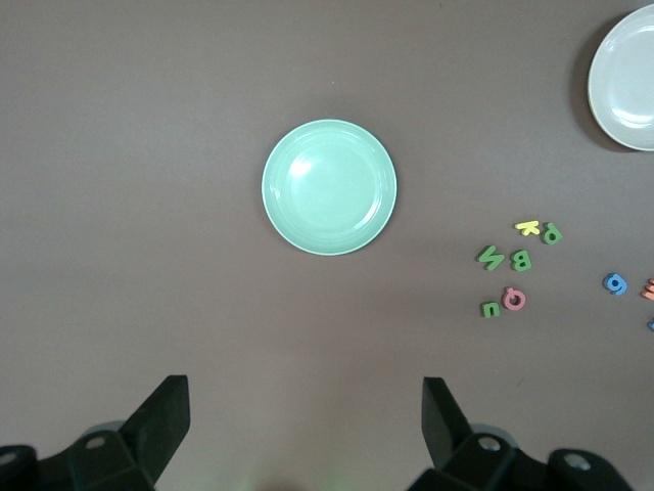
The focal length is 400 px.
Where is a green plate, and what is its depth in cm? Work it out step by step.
Location: (329, 186)
Edges: (329, 120), (329, 255)
Size in the image = 255 - 120 = 135 px
Real size ≈ 19.9 cm
Depth = focal length × real size / size in the image = 400 × 19.9 / 135 = 59.0 cm
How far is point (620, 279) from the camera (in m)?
0.62
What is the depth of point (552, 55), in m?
0.58
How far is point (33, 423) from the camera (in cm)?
68.7
